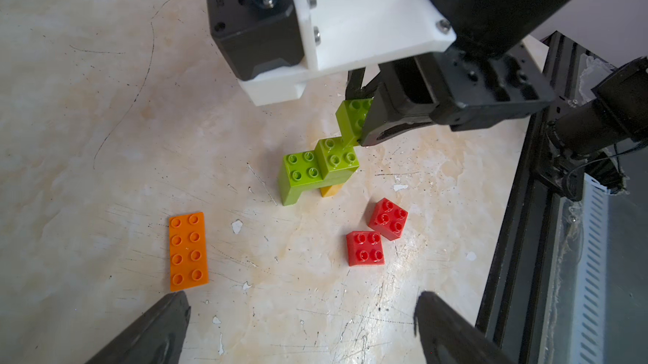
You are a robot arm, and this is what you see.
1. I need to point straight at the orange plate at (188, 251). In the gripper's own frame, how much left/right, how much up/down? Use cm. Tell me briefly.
Move 10.2 cm to the left and 8.3 cm down.
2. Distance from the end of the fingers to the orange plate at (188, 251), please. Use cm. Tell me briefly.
17.3 cm in a straight line.
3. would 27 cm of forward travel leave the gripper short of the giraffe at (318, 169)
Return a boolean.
false
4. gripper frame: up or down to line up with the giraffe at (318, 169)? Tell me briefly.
Move down.
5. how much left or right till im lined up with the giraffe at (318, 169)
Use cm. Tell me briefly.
Maybe 2.0 cm to the right.
